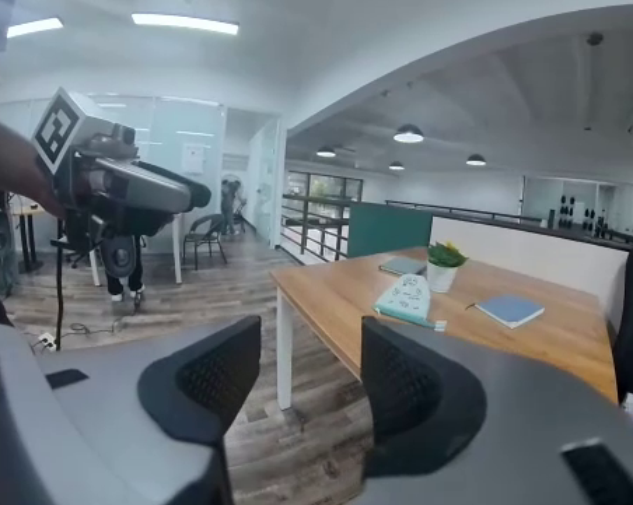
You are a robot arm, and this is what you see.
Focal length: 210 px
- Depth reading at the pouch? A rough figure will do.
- 0.6m
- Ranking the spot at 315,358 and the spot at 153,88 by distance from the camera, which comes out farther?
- The spot at 153,88
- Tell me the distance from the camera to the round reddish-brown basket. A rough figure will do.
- I'd need a view that shows the round reddish-brown basket, and this one doesn't.
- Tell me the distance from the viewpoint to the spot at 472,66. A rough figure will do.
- 2.0m
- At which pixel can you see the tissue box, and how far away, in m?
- This image doesn't seem to have a tissue box in it.
